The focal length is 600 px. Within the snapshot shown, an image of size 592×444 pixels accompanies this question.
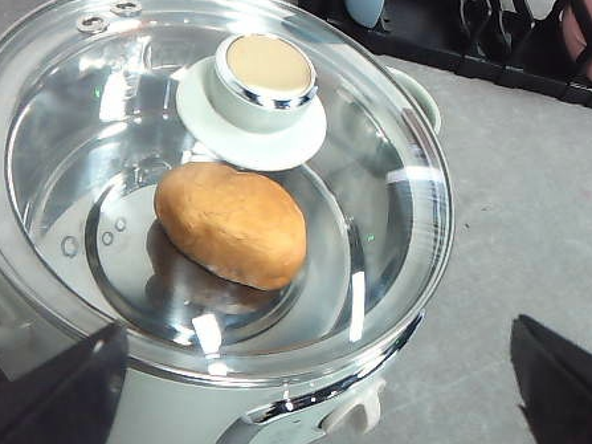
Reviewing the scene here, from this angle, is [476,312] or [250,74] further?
[476,312]

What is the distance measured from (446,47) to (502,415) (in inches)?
15.42

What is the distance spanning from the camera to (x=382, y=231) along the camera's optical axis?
0.373m

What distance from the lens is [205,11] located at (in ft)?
1.186

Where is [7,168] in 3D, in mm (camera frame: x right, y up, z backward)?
(-129, 24, -277)

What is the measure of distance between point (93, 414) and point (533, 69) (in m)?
0.652

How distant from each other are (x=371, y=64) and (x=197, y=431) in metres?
0.232

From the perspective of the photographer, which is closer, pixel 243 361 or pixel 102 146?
pixel 243 361

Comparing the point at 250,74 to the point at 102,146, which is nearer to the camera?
the point at 250,74

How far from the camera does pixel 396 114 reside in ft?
1.203

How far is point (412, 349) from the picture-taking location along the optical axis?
0.440m

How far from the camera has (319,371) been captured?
10.17 inches

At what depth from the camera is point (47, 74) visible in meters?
0.311

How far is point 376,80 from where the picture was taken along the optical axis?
1.218 feet

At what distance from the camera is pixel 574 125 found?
2.155 ft

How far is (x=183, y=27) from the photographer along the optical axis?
36.1cm

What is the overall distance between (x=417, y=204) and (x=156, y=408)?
0.571 ft

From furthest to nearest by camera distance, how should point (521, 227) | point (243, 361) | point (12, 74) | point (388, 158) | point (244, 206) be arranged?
point (521, 227) > point (388, 158) > point (244, 206) > point (12, 74) > point (243, 361)

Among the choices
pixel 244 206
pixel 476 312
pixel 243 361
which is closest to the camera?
pixel 243 361

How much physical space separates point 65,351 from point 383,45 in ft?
1.802

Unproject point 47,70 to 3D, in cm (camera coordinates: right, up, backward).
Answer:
(-12.6, 7.7, -31.0)

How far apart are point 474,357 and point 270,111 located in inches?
11.27

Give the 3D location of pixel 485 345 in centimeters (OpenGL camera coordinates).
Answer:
(14.5, -9.4, -46.0)
